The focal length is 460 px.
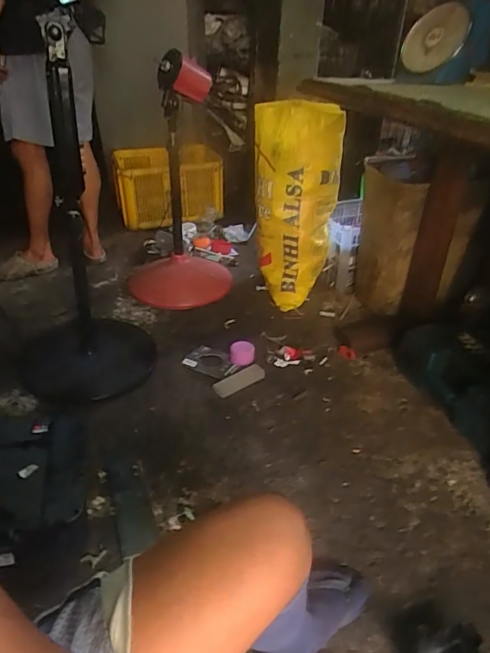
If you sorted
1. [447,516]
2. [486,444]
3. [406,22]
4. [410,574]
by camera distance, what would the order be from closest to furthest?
[410,574] < [447,516] < [486,444] < [406,22]

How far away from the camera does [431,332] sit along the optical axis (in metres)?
1.357

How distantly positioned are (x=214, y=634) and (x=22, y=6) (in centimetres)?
121.7

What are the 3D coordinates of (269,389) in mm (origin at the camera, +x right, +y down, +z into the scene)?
(67, 176, 1292)

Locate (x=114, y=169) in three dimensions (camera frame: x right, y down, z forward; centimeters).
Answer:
(-61.1, -73.7, 216.9)

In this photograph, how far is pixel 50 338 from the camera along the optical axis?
4.816 feet

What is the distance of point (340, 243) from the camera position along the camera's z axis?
1.705 m

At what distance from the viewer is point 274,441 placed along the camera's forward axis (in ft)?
3.798

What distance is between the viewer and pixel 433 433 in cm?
116.3

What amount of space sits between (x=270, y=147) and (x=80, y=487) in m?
1.114

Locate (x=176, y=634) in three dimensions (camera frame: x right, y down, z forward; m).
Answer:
(-0.055, 0.245, 0.370)

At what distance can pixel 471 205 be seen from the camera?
1.435 meters

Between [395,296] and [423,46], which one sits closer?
[423,46]

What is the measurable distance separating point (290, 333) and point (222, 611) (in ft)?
3.886

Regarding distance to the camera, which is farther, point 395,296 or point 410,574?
point 395,296

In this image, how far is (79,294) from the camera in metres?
1.378

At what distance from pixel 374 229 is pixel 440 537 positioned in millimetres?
911

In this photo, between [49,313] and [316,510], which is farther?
[49,313]

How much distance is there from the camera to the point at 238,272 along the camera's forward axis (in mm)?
1908

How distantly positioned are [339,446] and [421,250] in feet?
2.250

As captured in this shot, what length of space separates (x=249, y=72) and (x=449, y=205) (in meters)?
1.319

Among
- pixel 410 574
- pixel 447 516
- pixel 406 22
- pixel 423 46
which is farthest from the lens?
pixel 406 22

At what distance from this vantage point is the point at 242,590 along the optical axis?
15.19 inches
